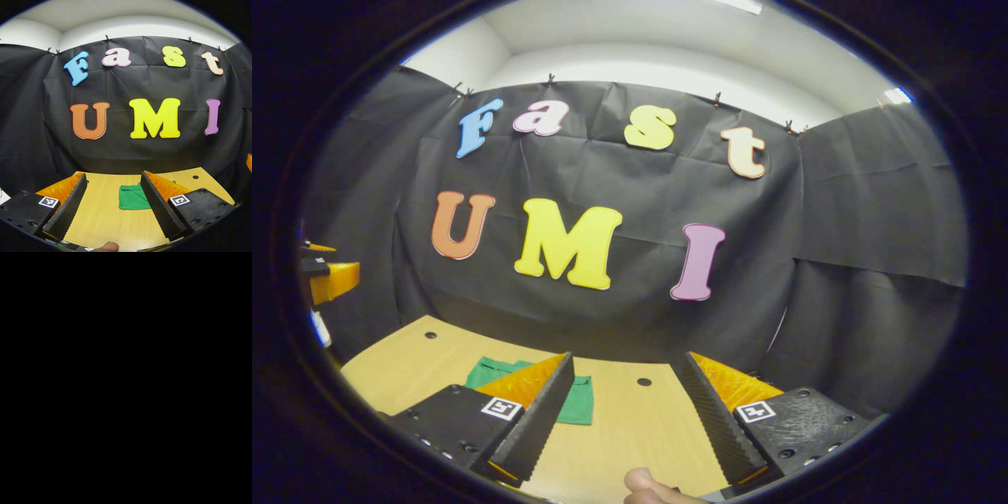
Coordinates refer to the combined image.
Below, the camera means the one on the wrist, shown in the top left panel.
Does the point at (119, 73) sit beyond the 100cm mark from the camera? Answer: No.
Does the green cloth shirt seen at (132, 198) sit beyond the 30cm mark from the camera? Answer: Yes.
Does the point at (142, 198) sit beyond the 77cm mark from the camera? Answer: No.
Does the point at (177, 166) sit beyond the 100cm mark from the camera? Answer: No.
